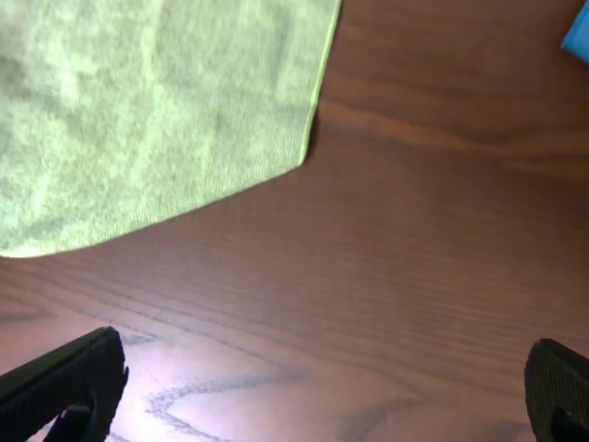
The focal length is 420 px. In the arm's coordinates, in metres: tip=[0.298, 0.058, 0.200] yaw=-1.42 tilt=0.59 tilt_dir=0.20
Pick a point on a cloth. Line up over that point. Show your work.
Cloth: at (127, 96)
Going straight down, the gripper lands at: (332, 310)
Gap right in the picture: about -0.161 m
Gap up in the picture: about 0.162 m
Picture right, in the arm's axes = (cos(yaw), sin(yaw)) = (cos(-1.42), sin(-1.42)) = (0.150, -0.989)
Picture up, in the arm's axes = (-sin(yaw), cos(yaw)) = (0.989, 0.150)
Move = gap right * picture right + gap up * picture up = -0.161 * (0.150, -0.989) + 0.162 * (0.989, 0.150) = (0.136, 0.184) m
Goal = tip + move = (0.298, 0.058) + (0.136, 0.184) = (0.434, 0.242) m
Length of the move = sqrt(0.136^2 + 0.184^2) = 0.229 m
Lined up before the move (within 0.02 m)? 0.229 >= 0.02, so no
